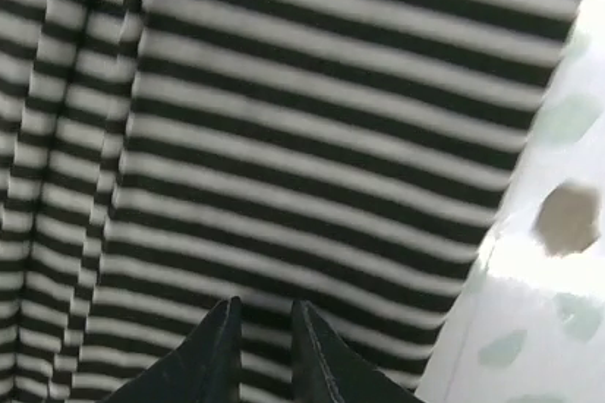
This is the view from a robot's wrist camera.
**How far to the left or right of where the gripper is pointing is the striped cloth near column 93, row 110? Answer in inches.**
1.8 in left

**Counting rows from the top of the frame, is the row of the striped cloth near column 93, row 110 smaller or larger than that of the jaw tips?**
smaller

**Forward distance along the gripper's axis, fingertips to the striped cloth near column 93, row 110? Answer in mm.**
41 mm

